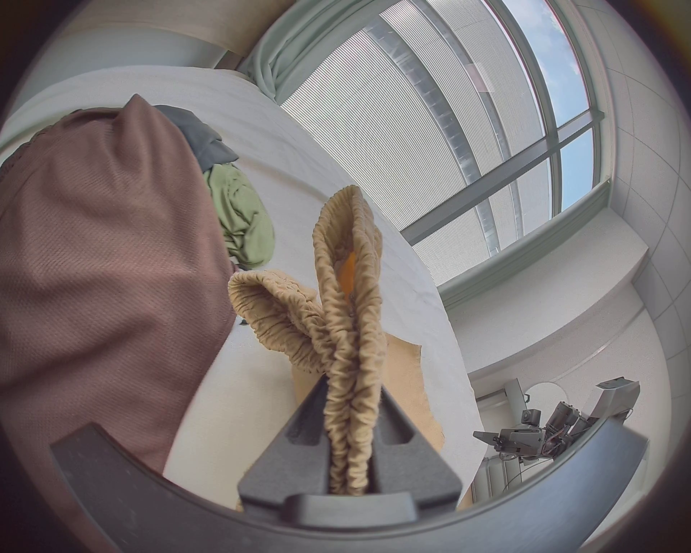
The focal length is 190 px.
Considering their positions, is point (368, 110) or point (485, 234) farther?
point (485, 234)

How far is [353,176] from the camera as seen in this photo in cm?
116.3

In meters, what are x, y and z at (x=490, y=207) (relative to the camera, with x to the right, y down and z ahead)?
(1.205, -0.573, 1.248)

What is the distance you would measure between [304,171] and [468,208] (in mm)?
1323

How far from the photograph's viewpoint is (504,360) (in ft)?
4.712

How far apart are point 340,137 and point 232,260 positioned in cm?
112.8

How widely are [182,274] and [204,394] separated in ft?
0.315

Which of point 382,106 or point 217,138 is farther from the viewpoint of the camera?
point 382,106

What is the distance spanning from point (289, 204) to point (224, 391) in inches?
12.56

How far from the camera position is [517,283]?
5.144 ft

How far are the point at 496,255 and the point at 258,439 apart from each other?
7.038 feet

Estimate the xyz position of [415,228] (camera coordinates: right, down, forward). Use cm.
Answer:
(58.0, -39.8, 145.3)

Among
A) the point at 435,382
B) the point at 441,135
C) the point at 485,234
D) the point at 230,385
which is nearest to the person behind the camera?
the point at 230,385

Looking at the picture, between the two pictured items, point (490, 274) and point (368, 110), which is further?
point (490, 274)

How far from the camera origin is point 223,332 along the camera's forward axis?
131 mm

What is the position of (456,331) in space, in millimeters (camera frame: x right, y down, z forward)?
(1249, 612, 1851)

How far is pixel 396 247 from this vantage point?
0.908m

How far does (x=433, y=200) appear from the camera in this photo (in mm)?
1329

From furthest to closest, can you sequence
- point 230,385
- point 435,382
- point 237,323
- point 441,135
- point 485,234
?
point 485,234, point 441,135, point 435,382, point 237,323, point 230,385

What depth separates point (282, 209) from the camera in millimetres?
312

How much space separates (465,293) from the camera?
5.897 feet

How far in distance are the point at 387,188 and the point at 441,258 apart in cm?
85.2

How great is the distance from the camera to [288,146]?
48.4cm
